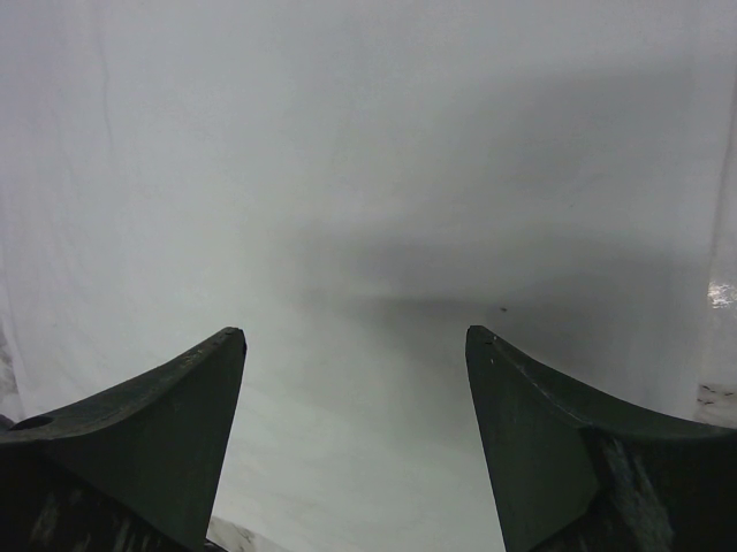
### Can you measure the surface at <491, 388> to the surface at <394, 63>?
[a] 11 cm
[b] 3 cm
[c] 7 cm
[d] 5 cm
[a]

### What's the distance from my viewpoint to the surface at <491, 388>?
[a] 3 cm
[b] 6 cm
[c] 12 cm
[c]

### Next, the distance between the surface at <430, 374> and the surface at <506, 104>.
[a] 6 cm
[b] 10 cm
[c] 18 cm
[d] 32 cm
[b]

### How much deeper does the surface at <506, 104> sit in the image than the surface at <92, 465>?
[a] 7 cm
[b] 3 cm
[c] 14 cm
[a]

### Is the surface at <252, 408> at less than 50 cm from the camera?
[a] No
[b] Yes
[b]

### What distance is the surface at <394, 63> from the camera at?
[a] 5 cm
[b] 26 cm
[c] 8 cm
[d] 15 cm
[d]

